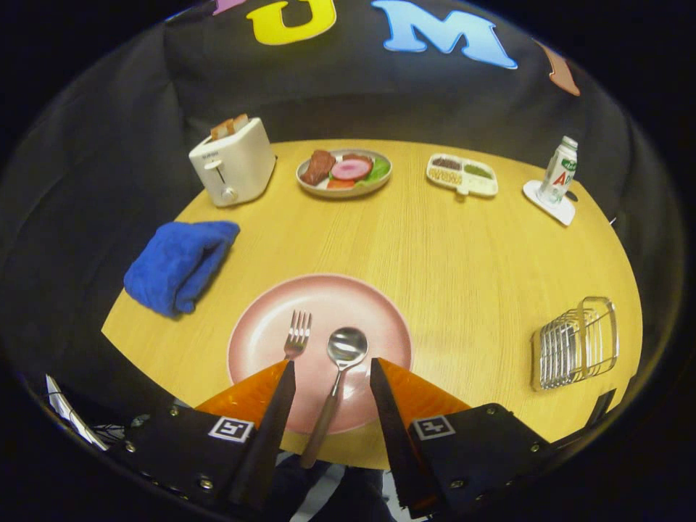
Distance (the toaster @ (233, 162), the pink plate @ (272, 319)):
316 millimetres.
depth at the blue cloth @ (179, 265):
254 millimetres.
closest to lens, the spoon @ (346, 347) or the divided snack tray @ (462, 174):
The spoon.
the metal fork @ (297, 335) z distance from camera:
235 millimetres.
nearer of the pink plate @ (272, 319) and the spot at (336, 135):
The pink plate @ (272, 319).
